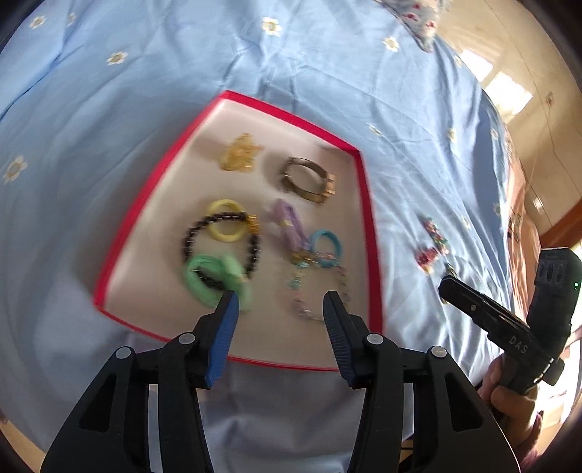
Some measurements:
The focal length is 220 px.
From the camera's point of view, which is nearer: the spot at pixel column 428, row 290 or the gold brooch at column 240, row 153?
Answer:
gold brooch at column 240, row 153
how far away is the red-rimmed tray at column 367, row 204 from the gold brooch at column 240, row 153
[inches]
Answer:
6.0
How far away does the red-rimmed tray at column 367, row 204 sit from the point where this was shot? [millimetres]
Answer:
245
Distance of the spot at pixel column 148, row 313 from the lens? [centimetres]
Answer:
12.6
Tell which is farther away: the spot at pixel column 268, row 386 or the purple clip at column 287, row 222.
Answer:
purple clip at column 287, row 222
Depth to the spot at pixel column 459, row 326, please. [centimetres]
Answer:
22.6
